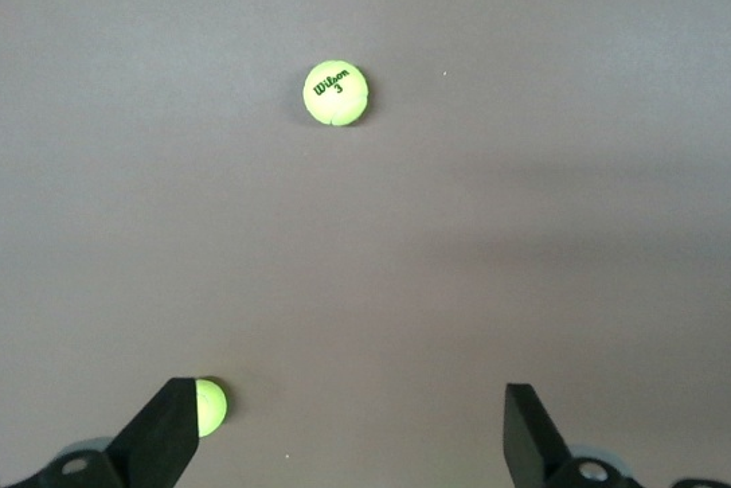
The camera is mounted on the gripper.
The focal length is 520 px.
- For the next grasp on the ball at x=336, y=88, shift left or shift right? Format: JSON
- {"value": "left"}
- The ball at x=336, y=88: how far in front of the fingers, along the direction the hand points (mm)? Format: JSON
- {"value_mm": 384}
